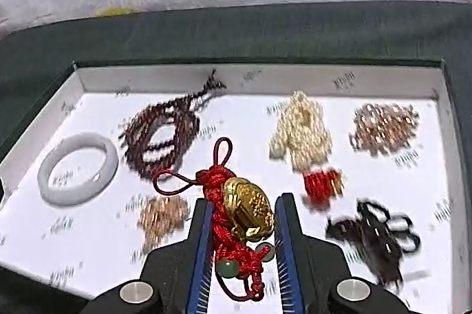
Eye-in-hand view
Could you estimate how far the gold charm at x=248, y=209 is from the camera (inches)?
4.8 in or so.
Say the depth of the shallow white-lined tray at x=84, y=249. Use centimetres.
It's 25.1 cm away.
